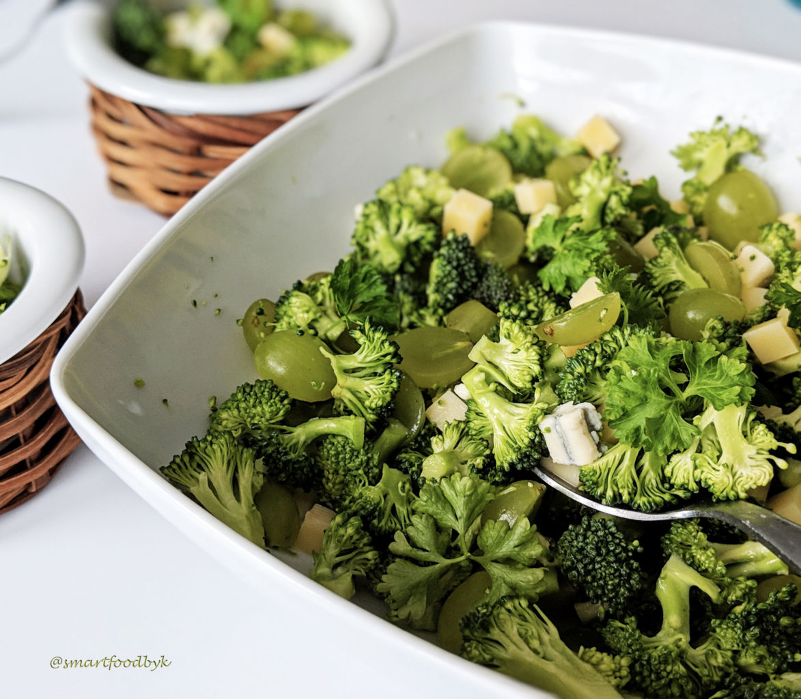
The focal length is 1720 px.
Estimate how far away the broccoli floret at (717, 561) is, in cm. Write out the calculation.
Opposite edges: (671, 525), (755, 594)
Real size ~ 2.8 cm
Apparent size = sqrt((755 - 671)**2 + (594 - 525)**2) = 109 px
Distance from the camera = focal length * real size / apparent size = 1720 * 2.8 / 109 = 44.2 cm
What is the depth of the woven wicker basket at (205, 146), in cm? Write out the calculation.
Opposite edges: (89, 86), (299, 112)
Real size ~ 6.8 cm
Apparent size = sqrt((299 - 89)**2 + (112 - 86)**2) = 212 px
Distance from the camera = focal length * real size / apparent size = 1720 * 6.8 / 212 = 55.2 cm
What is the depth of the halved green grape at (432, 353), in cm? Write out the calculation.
Opposite edges: (391, 339), (470, 339)
Real size ~ 2.2 cm
Apparent size = 470 - 391 = 79 px
Distance from the camera = focal length * real size / apparent size = 1720 * 2.2 / 79 = 47.9 cm
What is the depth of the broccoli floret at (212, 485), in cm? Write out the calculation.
Opposite edges: (163, 467), (264, 547)
Real size ~ 3.4 cm
Apparent size = sqrt((264 - 163)**2 + (547 - 467)**2) = 129 px
Distance from the camera = focal length * real size / apparent size = 1720 * 3.4 / 129 = 45.3 cm
